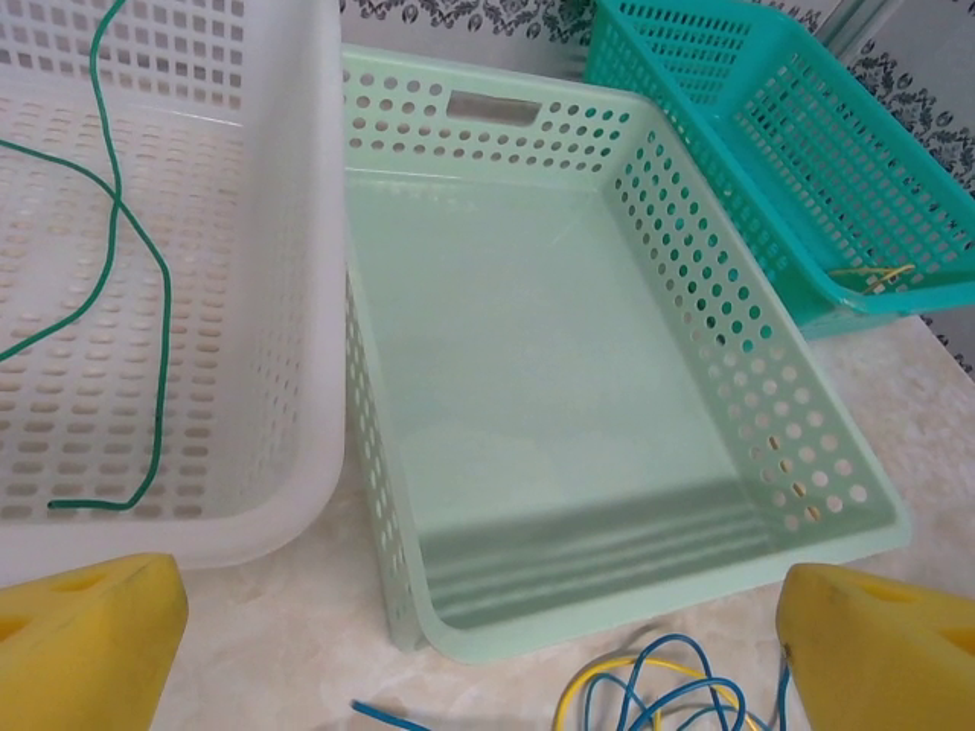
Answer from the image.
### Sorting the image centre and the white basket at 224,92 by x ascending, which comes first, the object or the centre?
The object.

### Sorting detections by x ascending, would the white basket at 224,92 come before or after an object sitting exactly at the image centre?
Before.

